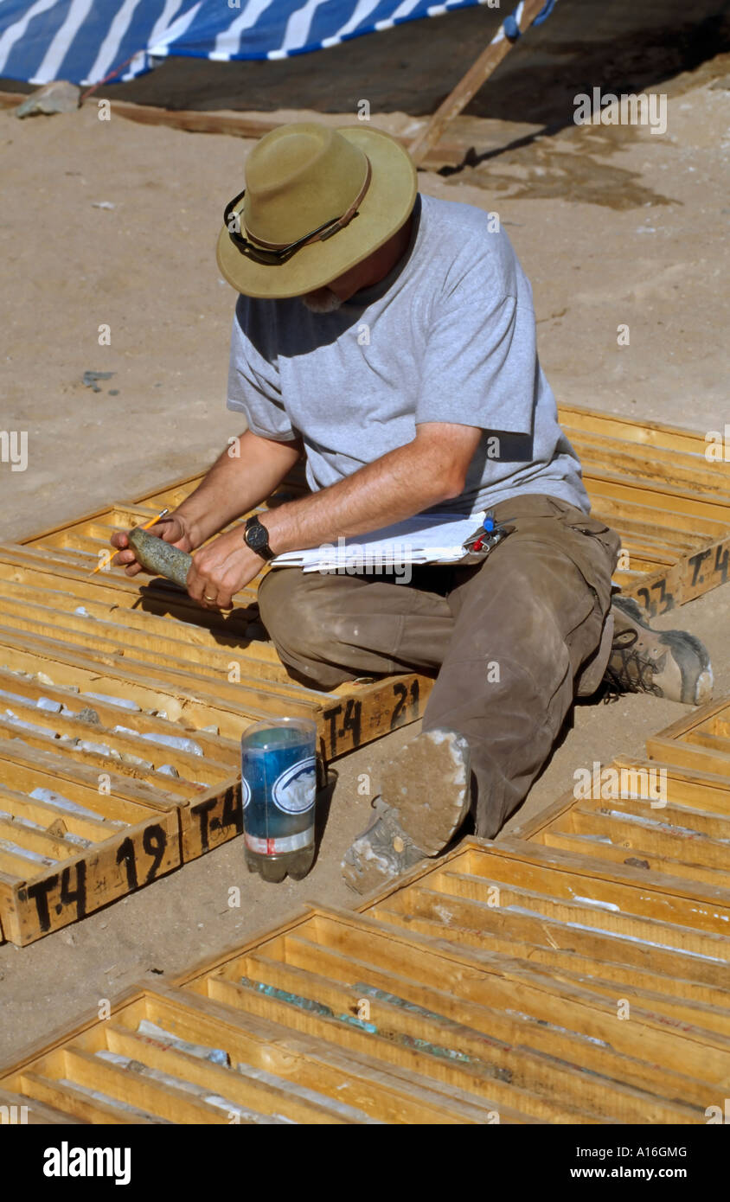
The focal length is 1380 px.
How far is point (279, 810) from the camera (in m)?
2.90
